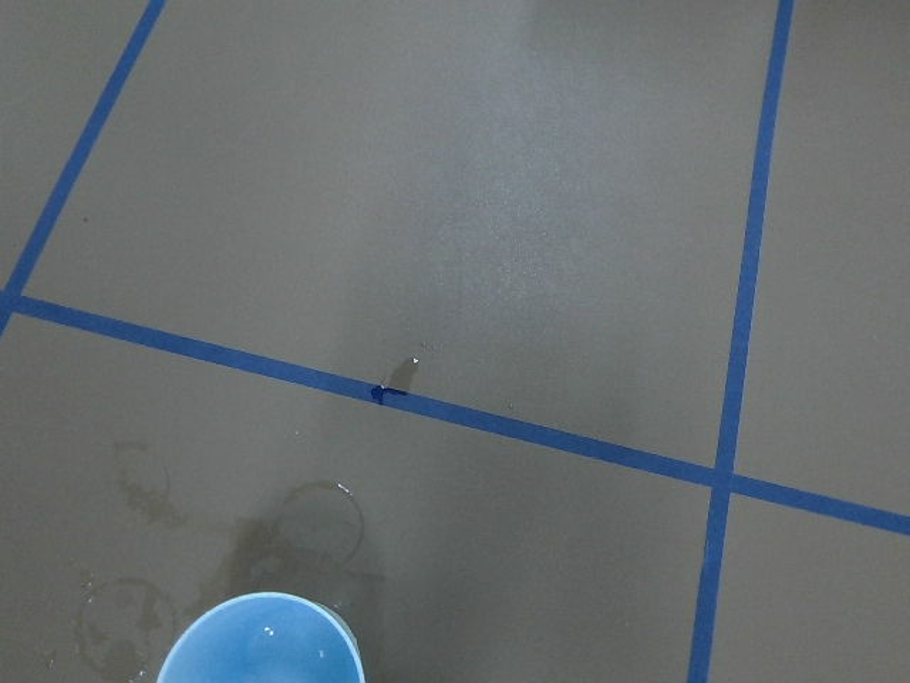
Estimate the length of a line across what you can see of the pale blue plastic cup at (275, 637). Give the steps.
True size ~ 6.4 cm
Endpoints: (179, 637), (353, 637)
Size in the image = 353 - 179 = 174 px
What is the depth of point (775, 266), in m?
0.383
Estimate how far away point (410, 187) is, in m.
0.386
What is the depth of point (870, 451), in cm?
35.5
